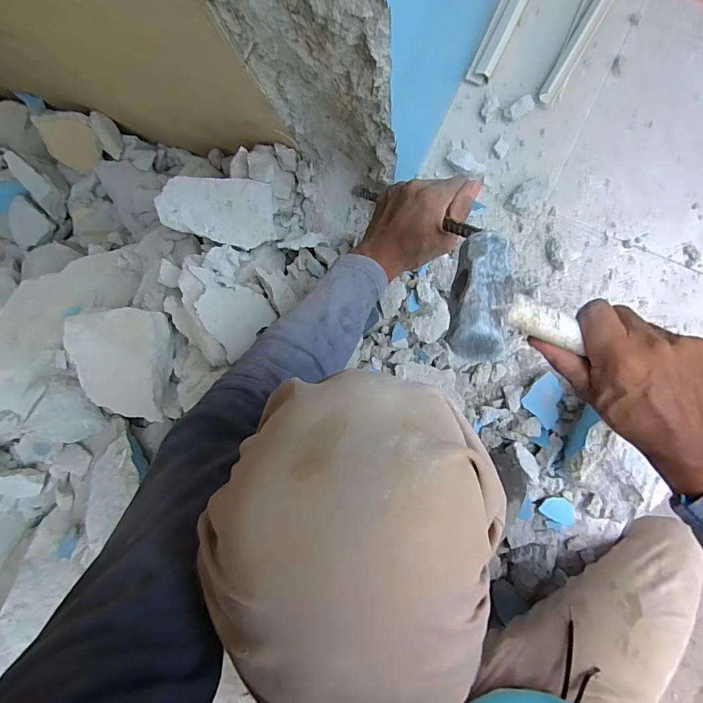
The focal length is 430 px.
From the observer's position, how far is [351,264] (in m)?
0.46

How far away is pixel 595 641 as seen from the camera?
0.47 meters

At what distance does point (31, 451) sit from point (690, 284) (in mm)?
1138

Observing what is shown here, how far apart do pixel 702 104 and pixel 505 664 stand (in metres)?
0.78

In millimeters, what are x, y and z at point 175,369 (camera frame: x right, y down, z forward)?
(-268, 27, 656)

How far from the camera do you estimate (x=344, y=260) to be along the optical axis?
46.5cm

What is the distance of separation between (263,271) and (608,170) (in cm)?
52.6

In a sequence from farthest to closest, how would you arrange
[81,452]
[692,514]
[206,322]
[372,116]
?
[81,452], [206,322], [372,116], [692,514]

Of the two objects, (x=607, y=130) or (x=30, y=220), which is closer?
(x=607, y=130)

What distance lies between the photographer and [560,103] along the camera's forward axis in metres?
0.65

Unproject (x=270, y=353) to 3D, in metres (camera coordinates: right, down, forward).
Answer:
(-0.073, 0.002, 0.391)

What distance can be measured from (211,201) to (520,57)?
0.51m

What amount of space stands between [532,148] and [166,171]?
31.63 inches

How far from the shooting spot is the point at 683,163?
2.066 ft

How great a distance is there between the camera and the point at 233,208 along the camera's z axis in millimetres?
599

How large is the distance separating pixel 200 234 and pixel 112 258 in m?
0.27

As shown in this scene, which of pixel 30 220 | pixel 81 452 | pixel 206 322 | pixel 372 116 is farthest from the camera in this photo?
pixel 30 220

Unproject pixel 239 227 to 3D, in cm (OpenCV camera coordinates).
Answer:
(-15.5, -17.2, 59.8)

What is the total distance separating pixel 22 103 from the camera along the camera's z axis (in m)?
1.27

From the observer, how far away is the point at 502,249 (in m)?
0.34

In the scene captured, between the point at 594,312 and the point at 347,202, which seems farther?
the point at 347,202

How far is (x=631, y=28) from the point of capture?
642 mm

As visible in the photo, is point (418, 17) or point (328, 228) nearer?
point (328, 228)
